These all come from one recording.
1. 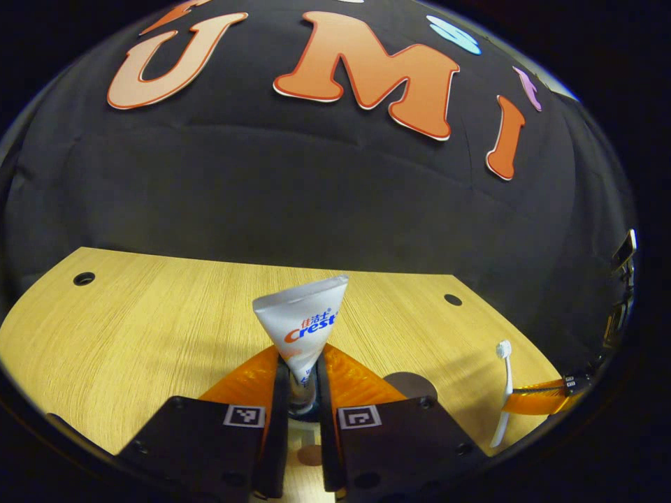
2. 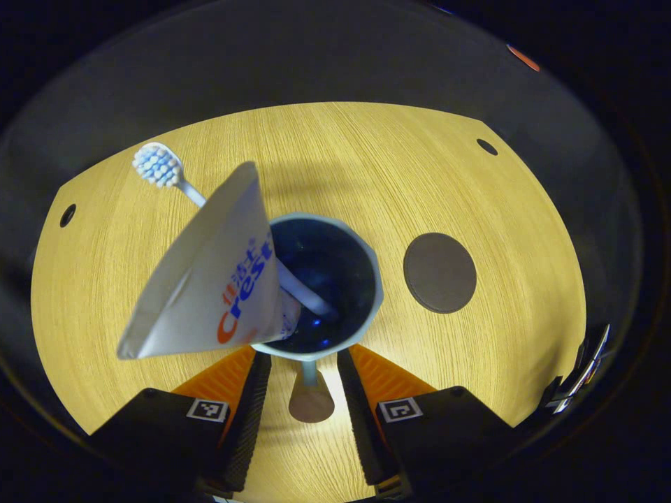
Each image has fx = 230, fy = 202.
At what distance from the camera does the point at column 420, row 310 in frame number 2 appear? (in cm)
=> Approximately 25.1 centimetres.
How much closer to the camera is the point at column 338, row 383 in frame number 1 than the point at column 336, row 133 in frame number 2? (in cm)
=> 25.9 centimetres.
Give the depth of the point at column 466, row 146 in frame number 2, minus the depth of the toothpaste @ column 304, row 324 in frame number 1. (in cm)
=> 31.6 centimetres.
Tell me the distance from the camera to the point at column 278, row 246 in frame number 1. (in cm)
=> Approximately 43.1 centimetres.
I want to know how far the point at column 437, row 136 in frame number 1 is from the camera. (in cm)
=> Approximately 38.3 centimetres.
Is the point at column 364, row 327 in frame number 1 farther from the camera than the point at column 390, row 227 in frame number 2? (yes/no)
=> Yes.
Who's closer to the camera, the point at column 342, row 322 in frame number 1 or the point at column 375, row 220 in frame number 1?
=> The point at column 342, row 322 in frame number 1.
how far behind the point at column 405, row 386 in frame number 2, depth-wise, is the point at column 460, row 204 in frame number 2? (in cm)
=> Approximately 25.3 centimetres.
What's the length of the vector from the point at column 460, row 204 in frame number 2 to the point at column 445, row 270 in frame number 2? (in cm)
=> Approximately 14.9 centimetres.
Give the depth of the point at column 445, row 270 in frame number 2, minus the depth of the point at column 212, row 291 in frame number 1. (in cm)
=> -5.5 centimetres.
